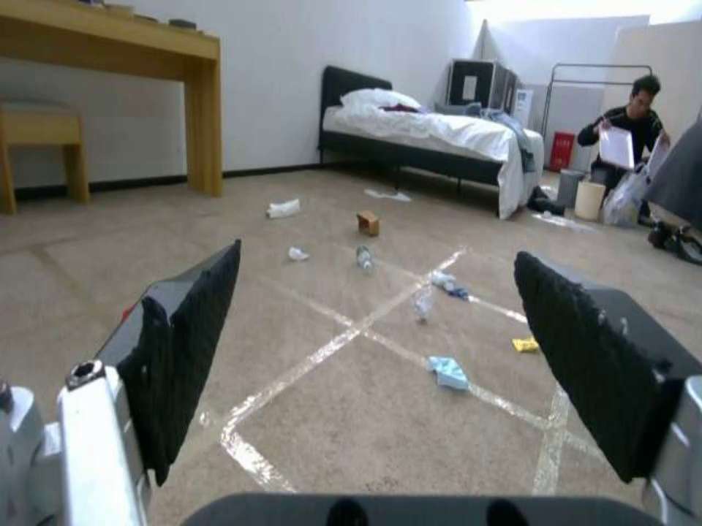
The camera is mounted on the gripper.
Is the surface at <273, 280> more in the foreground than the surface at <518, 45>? yes
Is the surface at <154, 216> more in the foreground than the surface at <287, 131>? yes
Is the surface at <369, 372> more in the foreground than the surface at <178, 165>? yes
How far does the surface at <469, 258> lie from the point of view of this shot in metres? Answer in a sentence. In camera coordinates, the surface at <469, 258> has a depth of 1.95 metres.
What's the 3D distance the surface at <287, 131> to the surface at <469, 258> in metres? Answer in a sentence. Going straight from the surface at <287, 131> to the surface at <469, 258> covers 2.16 metres.
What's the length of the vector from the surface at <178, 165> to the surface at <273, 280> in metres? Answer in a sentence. distance from the surface at <178, 165> to the surface at <273, 280> is roughly 1.66 metres
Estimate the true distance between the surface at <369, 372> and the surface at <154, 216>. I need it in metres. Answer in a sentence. The surface at <369, 372> and the surface at <154, 216> are 1.54 metres apart.
